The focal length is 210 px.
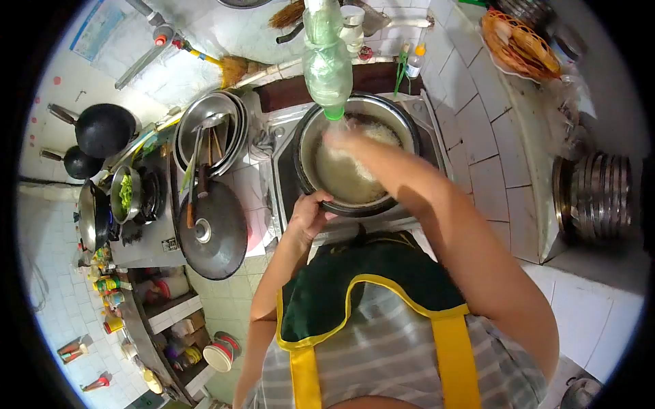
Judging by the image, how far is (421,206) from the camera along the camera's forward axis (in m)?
0.27

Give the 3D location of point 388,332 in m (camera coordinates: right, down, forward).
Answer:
(0.049, 0.121, 0.170)

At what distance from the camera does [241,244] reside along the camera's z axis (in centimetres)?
55.5

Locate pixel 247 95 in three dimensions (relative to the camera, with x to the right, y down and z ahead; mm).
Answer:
(-373, -459, 727)

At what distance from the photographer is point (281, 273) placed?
0.36 meters

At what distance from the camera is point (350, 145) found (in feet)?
1.24

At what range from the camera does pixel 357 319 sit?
20.3 cm

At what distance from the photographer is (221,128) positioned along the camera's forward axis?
633 mm

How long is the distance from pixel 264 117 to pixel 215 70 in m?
0.27

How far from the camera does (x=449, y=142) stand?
1.982ft

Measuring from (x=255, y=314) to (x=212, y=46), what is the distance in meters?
0.73

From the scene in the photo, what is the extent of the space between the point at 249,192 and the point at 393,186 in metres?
0.54

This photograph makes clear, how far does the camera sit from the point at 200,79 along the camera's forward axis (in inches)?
21.00

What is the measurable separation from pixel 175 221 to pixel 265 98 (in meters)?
0.58

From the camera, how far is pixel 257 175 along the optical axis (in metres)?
0.68

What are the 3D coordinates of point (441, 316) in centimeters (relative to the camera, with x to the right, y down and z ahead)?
(9.5, 10.1, 15.6)
